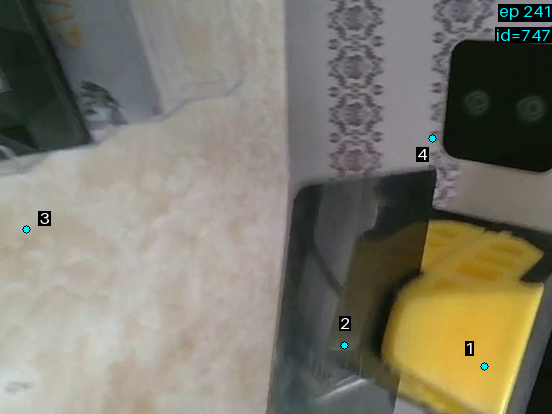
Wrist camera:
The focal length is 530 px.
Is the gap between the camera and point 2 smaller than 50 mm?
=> No
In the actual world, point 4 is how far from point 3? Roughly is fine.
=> ~513 mm
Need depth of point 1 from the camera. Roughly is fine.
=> ~112 mm
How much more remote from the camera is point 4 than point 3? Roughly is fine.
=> ~388 mm
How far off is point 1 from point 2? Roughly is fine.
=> ~36 mm
